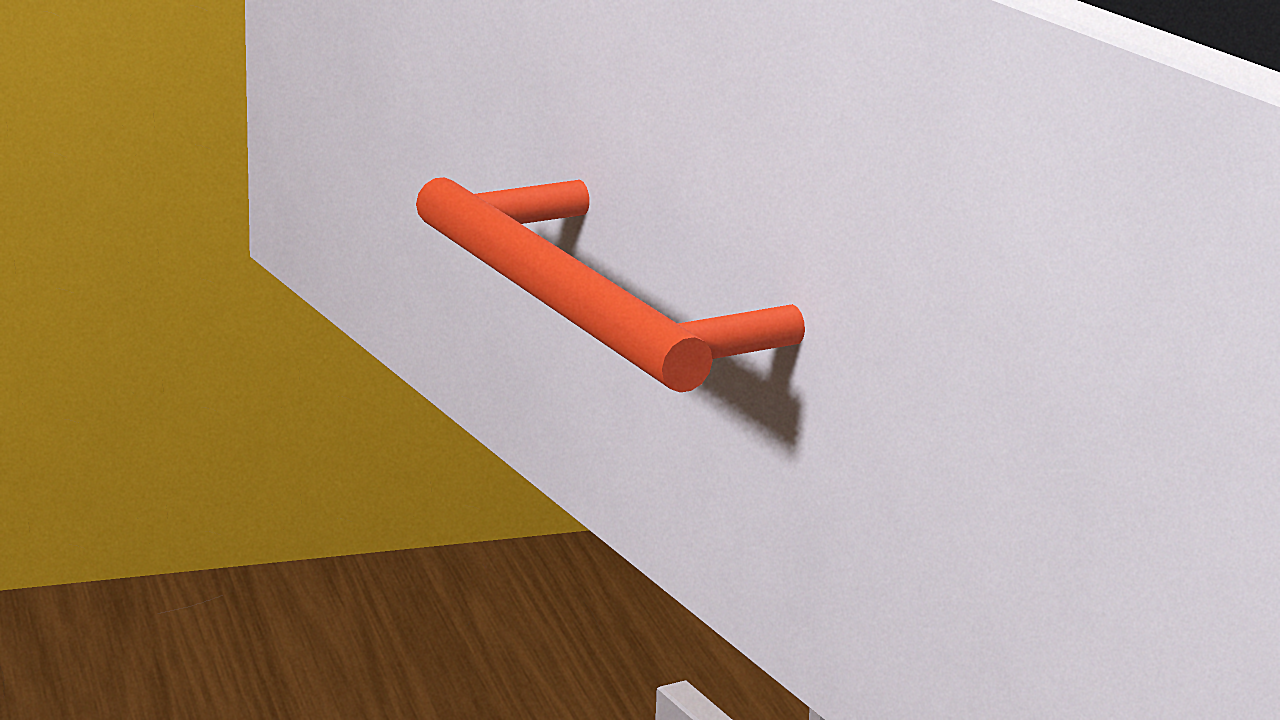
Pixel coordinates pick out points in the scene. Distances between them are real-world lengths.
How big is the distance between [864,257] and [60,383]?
2.822 ft

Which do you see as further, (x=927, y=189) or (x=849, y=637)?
(x=849, y=637)

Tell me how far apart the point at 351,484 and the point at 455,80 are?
740 millimetres

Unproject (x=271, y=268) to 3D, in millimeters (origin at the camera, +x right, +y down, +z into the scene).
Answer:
(-106, -26, 754)

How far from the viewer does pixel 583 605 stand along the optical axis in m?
1.318

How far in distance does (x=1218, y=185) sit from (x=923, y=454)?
0.098m

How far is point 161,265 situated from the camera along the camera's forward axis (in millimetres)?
1275

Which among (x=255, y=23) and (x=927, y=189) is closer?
(x=927, y=189)

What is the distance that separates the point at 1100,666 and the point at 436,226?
0.191 meters

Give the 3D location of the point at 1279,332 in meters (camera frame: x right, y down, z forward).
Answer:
(0.095, -0.004, 0.391)

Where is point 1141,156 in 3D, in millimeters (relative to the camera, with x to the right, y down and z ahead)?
(79, -32, 412)

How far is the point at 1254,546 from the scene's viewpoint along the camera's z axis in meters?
0.403

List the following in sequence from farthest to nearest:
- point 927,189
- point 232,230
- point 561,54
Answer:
point 232,230 → point 561,54 → point 927,189

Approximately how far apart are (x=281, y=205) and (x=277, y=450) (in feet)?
1.973

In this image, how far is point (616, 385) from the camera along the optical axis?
0.579 m

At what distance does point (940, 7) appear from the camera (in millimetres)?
452

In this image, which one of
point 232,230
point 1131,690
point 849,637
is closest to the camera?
point 1131,690

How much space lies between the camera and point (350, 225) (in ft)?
2.289

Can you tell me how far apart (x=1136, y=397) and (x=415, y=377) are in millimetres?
288

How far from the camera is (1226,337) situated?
0.401 metres

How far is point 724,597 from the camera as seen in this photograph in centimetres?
55.1

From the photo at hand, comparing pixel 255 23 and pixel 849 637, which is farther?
pixel 255 23

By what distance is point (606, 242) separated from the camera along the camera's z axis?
573 mm
